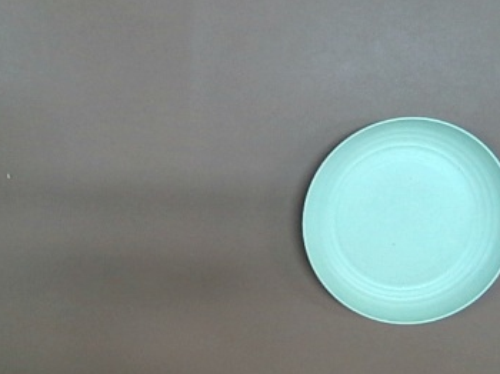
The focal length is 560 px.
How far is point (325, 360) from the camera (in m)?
0.642
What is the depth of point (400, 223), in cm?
60.9
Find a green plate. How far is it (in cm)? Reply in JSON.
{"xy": [409, 210], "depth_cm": 60.7}
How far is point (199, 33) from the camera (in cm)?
59.4
